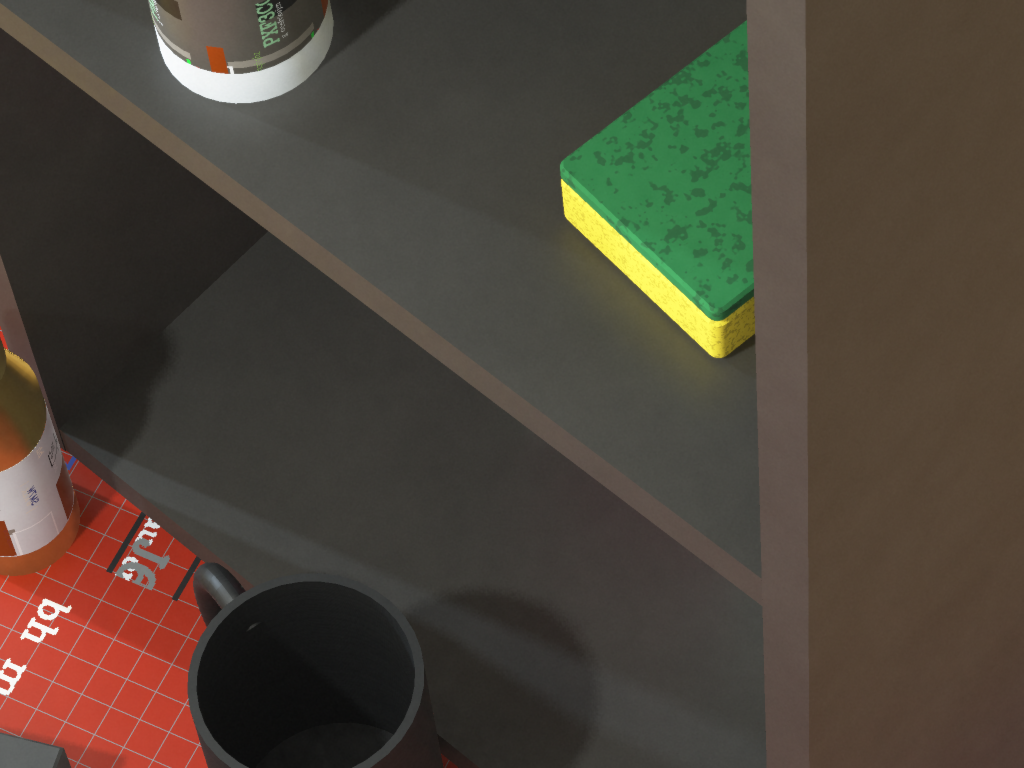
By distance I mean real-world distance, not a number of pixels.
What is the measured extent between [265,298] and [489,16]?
340 mm

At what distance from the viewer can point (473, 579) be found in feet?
4.74

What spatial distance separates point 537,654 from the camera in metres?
1.43

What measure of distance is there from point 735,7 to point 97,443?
1.280 ft

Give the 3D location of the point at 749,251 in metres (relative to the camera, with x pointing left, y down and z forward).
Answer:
(-0.064, -0.036, 1.111)

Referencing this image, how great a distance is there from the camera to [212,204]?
1477mm

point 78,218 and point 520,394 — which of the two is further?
point 78,218

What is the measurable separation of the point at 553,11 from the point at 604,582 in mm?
311

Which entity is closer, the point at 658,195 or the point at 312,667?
the point at 658,195

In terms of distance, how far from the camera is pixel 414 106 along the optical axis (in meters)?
1.17

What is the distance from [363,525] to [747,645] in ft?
0.47

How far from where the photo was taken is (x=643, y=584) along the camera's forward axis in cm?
144.0

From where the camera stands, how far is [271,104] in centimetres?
117.7

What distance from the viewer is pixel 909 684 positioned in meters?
1.20

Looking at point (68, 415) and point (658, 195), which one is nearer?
point (658, 195)

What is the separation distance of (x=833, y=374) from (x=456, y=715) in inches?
18.00

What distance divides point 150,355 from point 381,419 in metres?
0.09

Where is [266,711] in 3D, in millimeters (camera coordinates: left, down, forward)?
(84, 112, 1407)

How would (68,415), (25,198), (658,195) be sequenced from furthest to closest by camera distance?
(68,415) → (25,198) → (658,195)

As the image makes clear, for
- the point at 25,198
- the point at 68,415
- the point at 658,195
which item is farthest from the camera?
the point at 68,415

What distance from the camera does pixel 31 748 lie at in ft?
4.58

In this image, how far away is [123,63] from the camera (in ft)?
3.90

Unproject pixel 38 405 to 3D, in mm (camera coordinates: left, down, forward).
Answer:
(162, 7, 1408)
